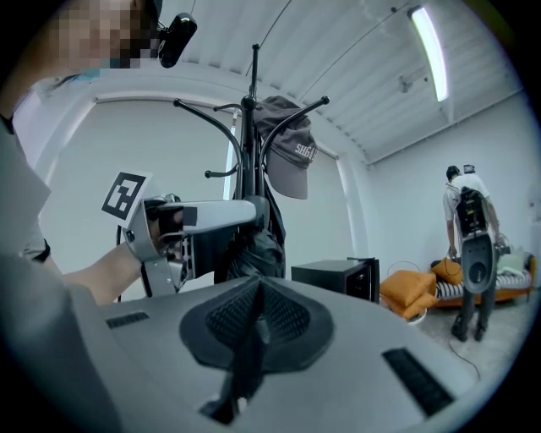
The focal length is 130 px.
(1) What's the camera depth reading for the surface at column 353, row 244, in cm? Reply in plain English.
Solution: Relative to the camera, the surface at column 353, row 244 sits at a depth of 157.4 centimeters.
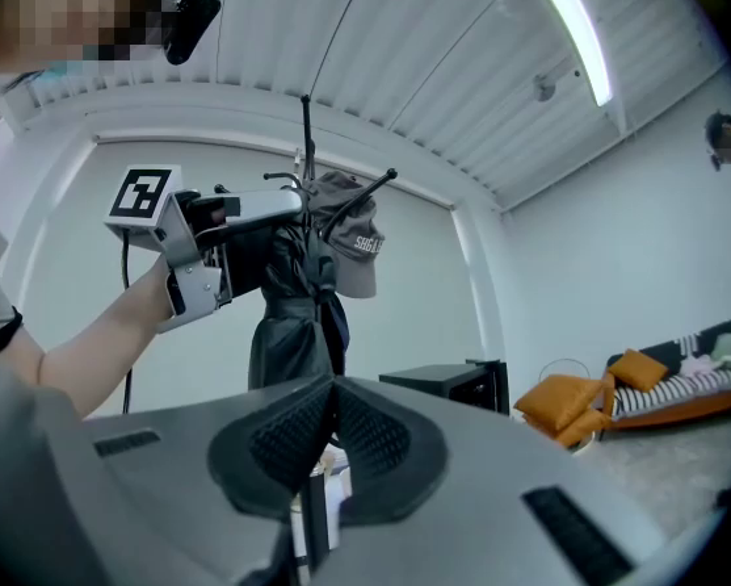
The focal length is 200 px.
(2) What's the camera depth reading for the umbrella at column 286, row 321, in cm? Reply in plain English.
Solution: Relative to the camera, the umbrella at column 286, row 321 sits at a depth of 16.4 centimeters.
